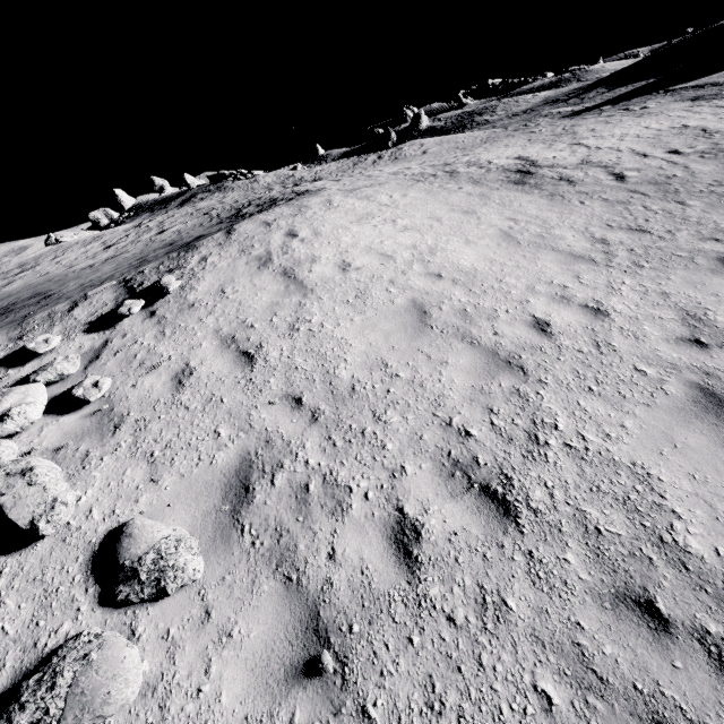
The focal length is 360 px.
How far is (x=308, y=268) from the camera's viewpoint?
8164 mm

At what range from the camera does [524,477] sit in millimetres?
3998

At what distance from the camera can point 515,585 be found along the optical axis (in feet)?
10.8

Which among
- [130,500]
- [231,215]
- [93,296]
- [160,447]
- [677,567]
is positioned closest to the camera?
[677,567]

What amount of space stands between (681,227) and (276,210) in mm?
10676

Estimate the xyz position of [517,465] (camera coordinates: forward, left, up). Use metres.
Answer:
(4.11, -1.77, -1.18)

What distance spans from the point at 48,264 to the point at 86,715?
24.0 m

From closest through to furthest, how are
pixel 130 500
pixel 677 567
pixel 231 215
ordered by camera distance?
pixel 677 567
pixel 130 500
pixel 231 215

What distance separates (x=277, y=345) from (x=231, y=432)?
5.92 feet

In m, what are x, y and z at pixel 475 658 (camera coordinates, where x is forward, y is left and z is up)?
(2.95, -0.93, -2.42)

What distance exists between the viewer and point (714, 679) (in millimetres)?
2645

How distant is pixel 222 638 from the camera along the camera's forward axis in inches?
128

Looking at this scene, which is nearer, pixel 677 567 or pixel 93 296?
pixel 677 567

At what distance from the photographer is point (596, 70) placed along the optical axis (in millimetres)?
63469

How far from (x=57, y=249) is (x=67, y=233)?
451 cm

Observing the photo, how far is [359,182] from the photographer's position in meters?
17.9

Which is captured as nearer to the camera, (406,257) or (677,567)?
(677,567)

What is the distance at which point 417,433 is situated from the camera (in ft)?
15.0

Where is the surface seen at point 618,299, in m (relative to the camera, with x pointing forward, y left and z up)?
(6.34, -4.49, 1.10)

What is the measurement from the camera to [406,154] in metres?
31.5

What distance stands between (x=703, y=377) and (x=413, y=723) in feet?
17.2

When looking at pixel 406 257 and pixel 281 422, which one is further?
pixel 406 257

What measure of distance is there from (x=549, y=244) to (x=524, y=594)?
7.60m
